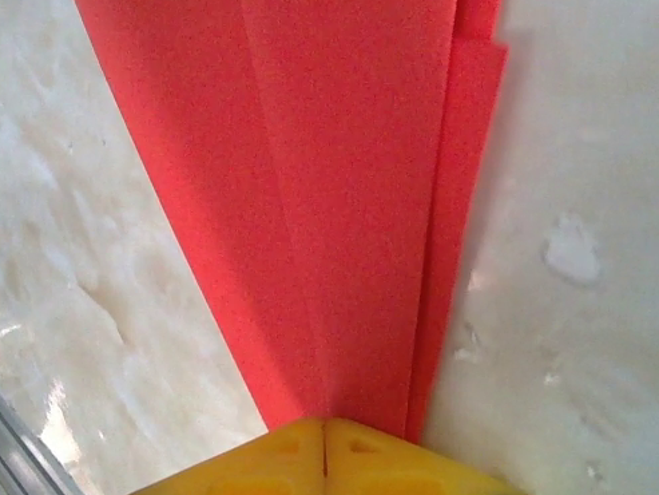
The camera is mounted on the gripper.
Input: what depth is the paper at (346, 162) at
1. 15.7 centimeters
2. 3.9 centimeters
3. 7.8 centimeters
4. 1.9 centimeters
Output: 3. 7.8 centimeters
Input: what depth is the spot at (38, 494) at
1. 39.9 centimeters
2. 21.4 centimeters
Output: 2. 21.4 centimeters
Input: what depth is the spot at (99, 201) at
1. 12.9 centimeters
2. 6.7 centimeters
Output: 1. 12.9 centimeters
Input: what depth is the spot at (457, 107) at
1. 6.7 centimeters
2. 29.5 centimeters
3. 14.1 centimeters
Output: 1. 6.7 centimeters
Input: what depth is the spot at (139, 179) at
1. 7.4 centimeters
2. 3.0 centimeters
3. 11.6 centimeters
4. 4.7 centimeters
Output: 3. 11.6 centimeters
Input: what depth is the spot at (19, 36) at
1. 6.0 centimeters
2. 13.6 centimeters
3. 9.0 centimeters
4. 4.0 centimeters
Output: 2. 13.6 centimeters
